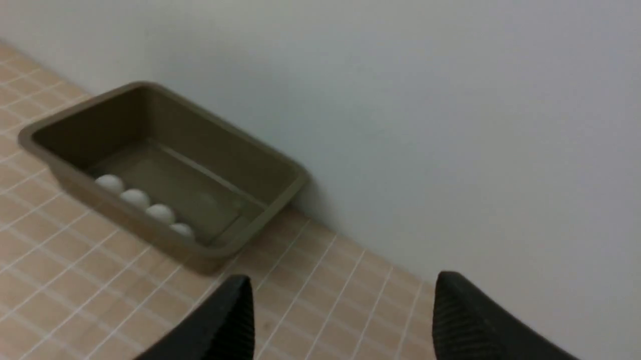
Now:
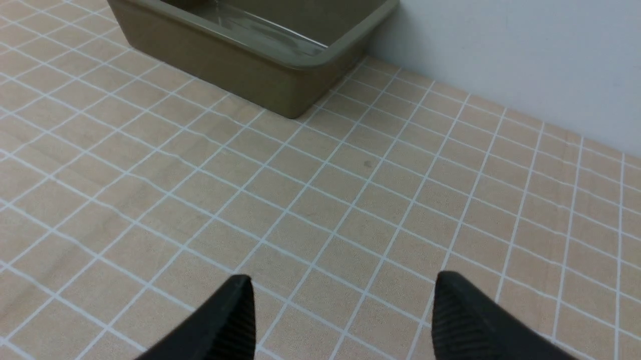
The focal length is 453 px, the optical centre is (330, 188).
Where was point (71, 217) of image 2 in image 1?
out of view
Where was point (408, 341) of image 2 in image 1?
out of view
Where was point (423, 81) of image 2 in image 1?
[326, 235]
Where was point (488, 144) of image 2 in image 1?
[371, 304]
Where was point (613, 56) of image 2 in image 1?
[471, 245]
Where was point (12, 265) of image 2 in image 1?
out of view
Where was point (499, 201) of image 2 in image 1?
out of view
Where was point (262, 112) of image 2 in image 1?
[178, 267]
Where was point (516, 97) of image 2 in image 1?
[400, 258]
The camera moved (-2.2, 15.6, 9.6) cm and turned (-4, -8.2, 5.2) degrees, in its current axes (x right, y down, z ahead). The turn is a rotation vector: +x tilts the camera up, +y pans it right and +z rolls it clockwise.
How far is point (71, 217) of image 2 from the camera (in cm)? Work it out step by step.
In image 1: out of view, so can't triangulate
Estimated depth ≈ 36.8 cm
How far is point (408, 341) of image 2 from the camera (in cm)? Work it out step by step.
In image 1: out of view, so can't triangulate
Estimated depth ≈ 33.0 cm
